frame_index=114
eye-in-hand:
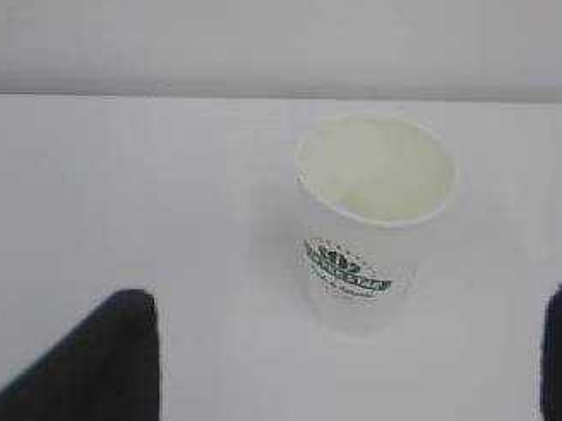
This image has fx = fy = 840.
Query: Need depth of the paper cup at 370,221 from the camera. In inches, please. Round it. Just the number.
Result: 16
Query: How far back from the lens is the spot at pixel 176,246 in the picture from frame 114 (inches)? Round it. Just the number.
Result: 22
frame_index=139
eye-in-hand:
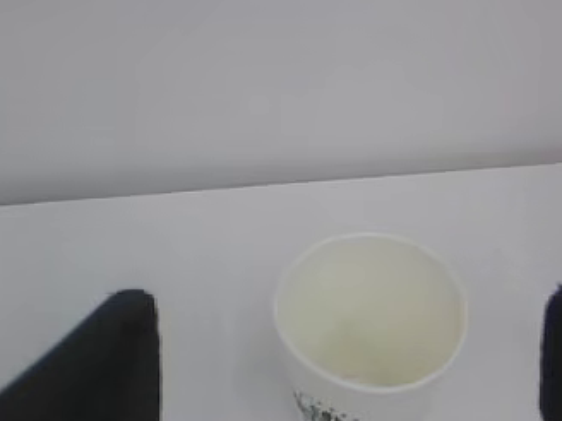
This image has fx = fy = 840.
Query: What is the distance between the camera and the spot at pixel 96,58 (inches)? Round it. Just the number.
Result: 21
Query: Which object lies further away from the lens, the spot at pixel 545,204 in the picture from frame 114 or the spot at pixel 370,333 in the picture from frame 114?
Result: spot at pixel 545,204 in the picture from frame 114
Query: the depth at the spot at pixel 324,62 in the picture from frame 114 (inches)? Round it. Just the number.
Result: 26
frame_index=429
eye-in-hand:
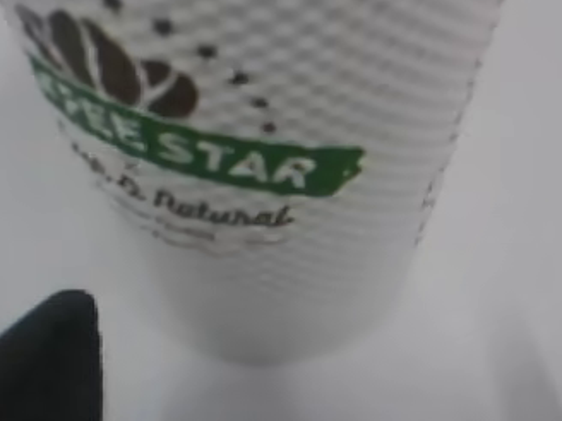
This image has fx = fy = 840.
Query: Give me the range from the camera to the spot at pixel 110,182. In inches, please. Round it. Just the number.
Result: 5
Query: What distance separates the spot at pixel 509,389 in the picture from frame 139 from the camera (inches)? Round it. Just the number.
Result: 19
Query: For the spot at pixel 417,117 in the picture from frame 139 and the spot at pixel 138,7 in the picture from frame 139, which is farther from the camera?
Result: spot at pixel 417,117 in the picture from frame 139
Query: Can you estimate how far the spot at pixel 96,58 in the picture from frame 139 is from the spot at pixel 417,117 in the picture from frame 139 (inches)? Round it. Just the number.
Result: 9
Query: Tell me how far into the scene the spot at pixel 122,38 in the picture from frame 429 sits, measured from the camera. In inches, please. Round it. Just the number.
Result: 4
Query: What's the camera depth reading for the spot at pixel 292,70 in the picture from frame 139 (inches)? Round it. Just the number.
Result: 22
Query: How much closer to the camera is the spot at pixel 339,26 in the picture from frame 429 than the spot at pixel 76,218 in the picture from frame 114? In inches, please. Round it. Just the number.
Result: 19
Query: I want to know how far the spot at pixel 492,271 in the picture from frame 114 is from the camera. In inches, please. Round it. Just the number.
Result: 22
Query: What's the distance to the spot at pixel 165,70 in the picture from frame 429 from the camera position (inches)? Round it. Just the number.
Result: 4
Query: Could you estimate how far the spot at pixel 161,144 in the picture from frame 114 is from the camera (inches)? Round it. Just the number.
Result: 24
